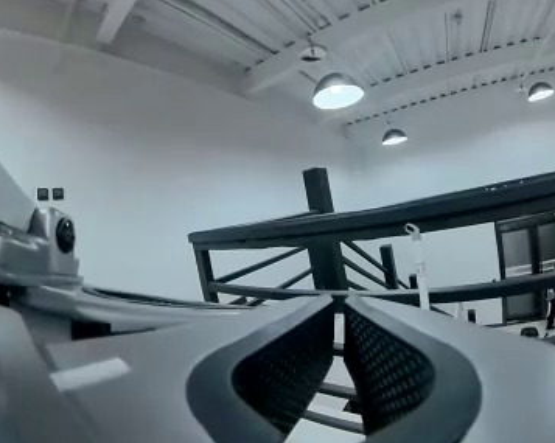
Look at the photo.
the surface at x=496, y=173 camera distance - 3456 mm.
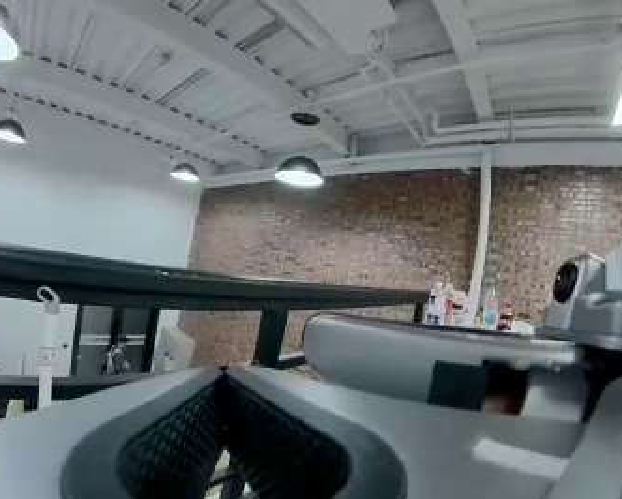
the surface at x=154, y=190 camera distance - 5091 mm.
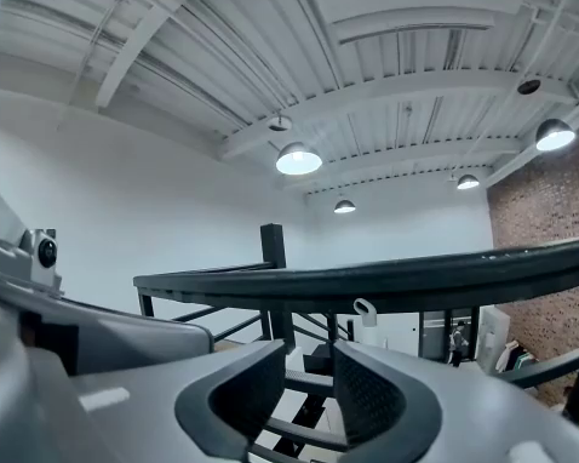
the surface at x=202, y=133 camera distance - 2574 mm.
